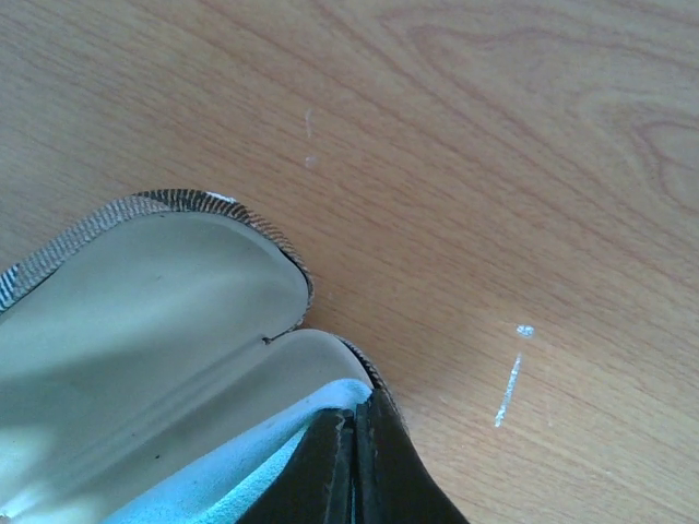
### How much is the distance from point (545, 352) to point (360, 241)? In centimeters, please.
6.3

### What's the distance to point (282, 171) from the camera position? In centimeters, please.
12.2

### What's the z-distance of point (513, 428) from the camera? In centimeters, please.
12.9

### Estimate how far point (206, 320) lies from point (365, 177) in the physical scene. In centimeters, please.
5.9

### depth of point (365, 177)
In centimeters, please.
12.1

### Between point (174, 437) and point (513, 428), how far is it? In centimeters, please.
9.7

